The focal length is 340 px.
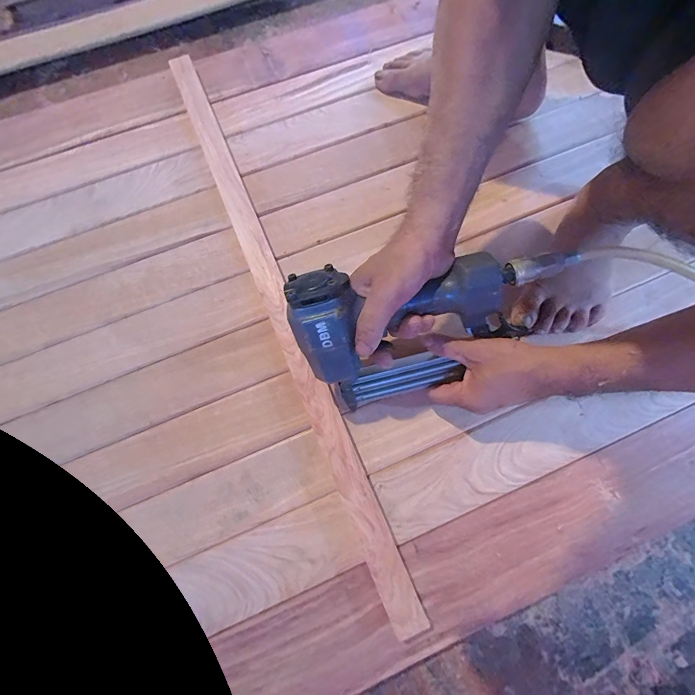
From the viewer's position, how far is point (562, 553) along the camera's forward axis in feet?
1.220

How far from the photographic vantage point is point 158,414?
0.416 meters

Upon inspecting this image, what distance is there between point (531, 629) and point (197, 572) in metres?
0.369

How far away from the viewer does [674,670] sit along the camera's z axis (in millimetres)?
366

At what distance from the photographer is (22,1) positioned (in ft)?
1.895

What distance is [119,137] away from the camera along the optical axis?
53.7cm

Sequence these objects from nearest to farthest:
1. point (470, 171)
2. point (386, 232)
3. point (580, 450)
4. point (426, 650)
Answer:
1. point (470, 171)
2. point (426, 650)
3. point (580, 450)
4. point (386, 232)

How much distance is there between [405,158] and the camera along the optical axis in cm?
52.2

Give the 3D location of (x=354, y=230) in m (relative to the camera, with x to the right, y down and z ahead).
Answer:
(0.010, -0.169, 0.493)

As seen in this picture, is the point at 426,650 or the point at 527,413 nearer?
the point at 426,650

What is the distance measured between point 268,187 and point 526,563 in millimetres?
581

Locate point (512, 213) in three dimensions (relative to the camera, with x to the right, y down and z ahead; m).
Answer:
(0.240, -0.195, 0.498)

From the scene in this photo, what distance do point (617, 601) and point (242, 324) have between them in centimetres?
54.6

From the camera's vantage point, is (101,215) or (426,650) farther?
(101,215)

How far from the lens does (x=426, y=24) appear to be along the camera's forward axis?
0.598 m

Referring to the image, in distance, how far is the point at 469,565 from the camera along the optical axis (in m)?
0.369

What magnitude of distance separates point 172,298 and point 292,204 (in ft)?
0.709

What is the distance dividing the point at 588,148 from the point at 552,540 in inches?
21.65

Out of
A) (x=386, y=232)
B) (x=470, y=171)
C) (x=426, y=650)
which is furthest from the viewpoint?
(x=386, y=232)

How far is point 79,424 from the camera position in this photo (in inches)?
16.29

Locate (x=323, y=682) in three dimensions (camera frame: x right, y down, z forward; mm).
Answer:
(-23, 329, 337)

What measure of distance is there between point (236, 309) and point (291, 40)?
517 mm

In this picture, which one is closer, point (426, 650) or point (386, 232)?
point (426, 650)
